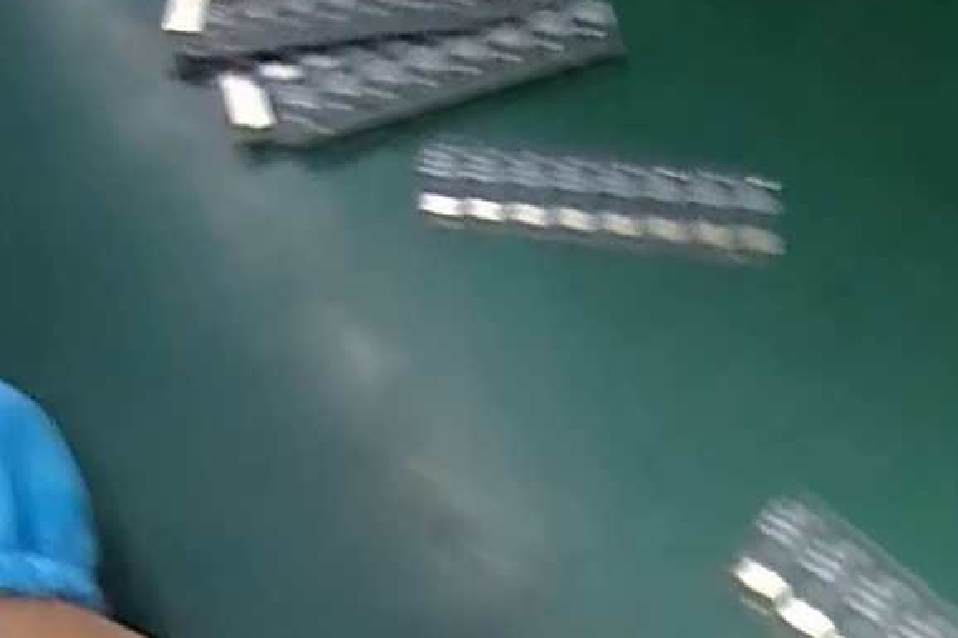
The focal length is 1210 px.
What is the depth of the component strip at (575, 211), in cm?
32.5
